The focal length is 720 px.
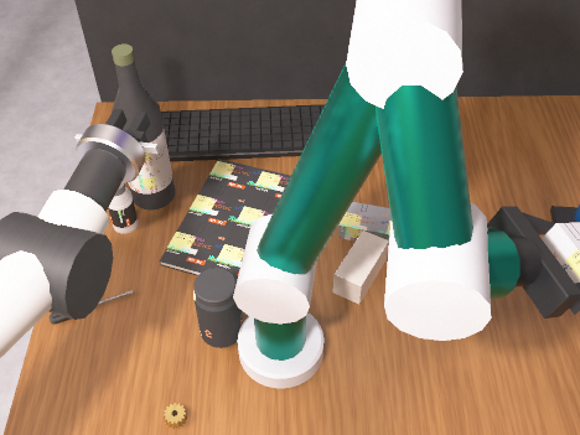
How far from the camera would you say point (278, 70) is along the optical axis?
1429 mm

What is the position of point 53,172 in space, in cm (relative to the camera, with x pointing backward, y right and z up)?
(-252.6, -83.9, 15.8)

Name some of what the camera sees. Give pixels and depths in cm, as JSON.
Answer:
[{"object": "jar", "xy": [217, 307], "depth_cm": 96.5}, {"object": "gear", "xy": [175, 415], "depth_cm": 97.2}, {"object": "block", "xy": [361, 267], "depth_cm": 107.6}]

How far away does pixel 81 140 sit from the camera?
2.533 ft

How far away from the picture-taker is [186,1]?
1.312 metres

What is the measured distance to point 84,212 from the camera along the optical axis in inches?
28.22

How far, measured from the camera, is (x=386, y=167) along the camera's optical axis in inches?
25.13

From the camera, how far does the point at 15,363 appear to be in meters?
2.021

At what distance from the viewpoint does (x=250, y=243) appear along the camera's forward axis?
2.886 ft

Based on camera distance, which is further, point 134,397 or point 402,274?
point 134,397

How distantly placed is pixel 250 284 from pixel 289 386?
0.221 meters

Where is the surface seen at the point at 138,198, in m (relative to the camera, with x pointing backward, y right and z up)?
(-1.207, -0.257, 0.031)

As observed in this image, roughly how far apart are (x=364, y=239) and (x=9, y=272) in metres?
0.594

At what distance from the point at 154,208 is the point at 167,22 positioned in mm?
375

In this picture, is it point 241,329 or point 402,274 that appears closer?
point 402,274

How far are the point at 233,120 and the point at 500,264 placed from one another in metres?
0.774

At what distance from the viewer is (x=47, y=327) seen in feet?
3.498
